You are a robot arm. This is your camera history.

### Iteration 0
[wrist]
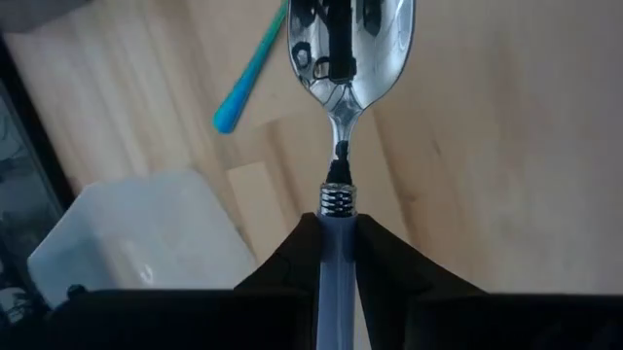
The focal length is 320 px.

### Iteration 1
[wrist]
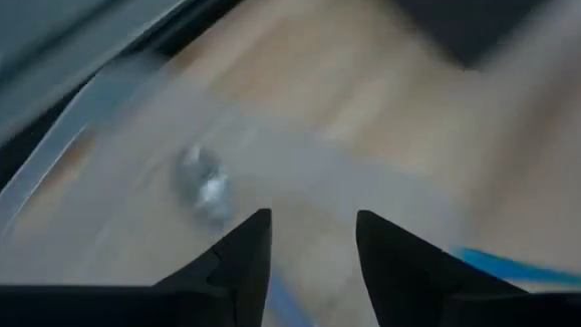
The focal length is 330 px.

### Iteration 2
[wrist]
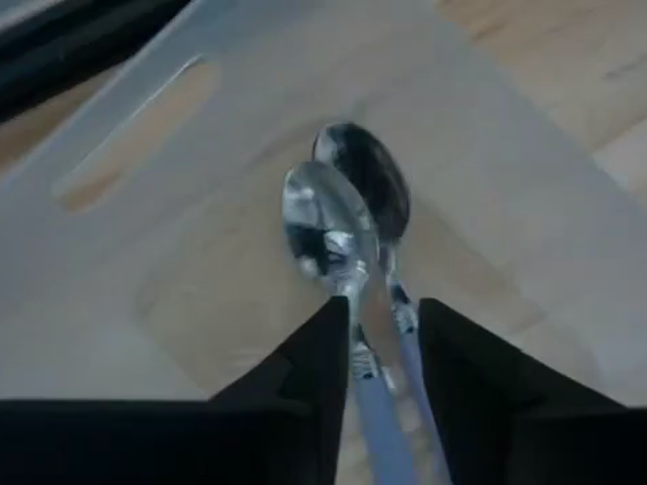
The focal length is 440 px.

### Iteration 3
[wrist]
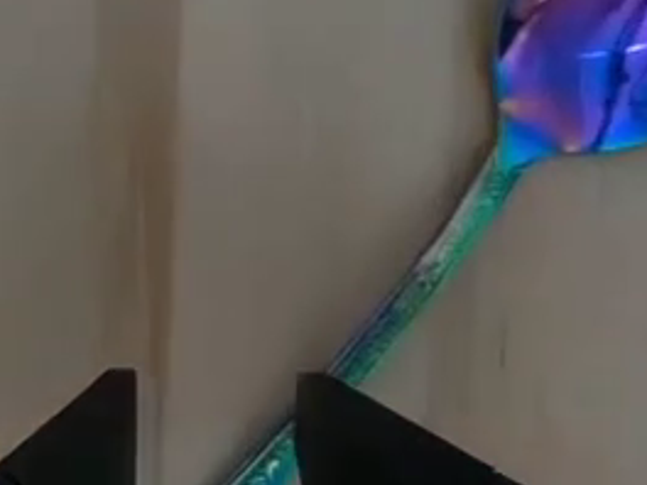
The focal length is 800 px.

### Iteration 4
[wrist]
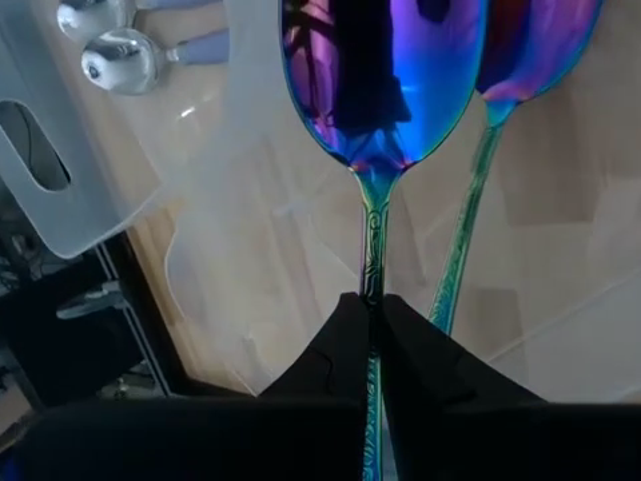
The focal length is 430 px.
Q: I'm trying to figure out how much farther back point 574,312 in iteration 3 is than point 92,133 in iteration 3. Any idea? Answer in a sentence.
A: That's about 3 cm.
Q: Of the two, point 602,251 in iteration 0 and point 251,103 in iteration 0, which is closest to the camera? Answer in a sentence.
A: That's point 602,251 in iteration 0.
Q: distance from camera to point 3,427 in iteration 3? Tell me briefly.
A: 12 cm.
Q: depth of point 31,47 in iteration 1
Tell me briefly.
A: Roughly 24 cm from the viewpoint.
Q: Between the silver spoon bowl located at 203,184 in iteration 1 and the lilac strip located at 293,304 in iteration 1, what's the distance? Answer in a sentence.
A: I'd say 10 cm.
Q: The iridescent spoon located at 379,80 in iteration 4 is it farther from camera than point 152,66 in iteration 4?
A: nope
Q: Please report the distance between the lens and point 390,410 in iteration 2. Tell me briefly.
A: Depth: 15 cm.
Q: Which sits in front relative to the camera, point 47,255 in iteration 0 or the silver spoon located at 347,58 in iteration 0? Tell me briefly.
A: Going with the silver spoon located at 347,58 in iteration 0.
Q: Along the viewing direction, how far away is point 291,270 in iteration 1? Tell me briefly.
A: Somewhere near 20 cm.
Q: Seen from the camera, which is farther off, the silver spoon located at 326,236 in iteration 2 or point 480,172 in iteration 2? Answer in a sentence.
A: That would be point 480,172 in iteration 2.
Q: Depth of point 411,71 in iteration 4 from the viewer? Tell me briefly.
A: About 9 cm.
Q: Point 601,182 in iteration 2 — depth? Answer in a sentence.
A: I'd estimate 17 cm.
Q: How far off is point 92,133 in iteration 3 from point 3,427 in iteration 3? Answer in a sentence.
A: My estimate is 5 cm.
